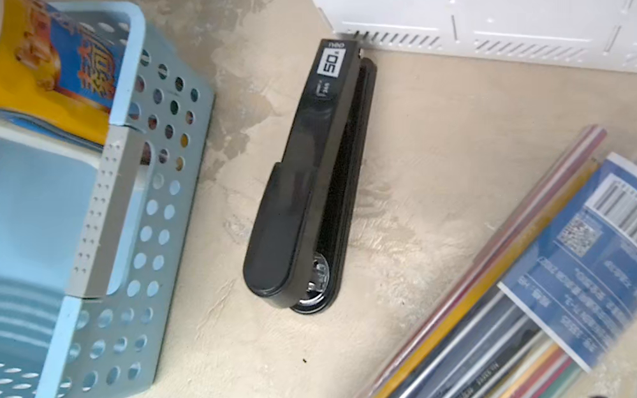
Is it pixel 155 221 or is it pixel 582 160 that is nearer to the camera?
pixel 582 160

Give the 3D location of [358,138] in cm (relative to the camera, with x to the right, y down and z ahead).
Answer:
(2.7, -3.5, 26.7)

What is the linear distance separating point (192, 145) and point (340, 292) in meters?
0.136

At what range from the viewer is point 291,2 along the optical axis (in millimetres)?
316

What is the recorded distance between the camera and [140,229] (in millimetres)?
265

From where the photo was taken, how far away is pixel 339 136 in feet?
0.803

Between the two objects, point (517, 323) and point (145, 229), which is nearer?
point (517, 323)

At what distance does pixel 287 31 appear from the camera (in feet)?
1.024

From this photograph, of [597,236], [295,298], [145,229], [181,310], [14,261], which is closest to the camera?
[597,236]

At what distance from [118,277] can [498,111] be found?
23.2cm

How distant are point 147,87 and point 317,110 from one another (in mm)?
98

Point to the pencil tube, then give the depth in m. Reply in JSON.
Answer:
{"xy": [505, 339], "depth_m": 0.171}

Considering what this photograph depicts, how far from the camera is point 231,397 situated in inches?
10.78

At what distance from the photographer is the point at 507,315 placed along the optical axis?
172 millimetres

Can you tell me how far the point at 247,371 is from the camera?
0.896 feet

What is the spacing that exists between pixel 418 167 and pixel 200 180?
153mm

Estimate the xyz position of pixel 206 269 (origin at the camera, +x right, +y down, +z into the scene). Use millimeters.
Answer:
(-70, 43, 298)

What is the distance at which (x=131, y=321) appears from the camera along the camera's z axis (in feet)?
0.870
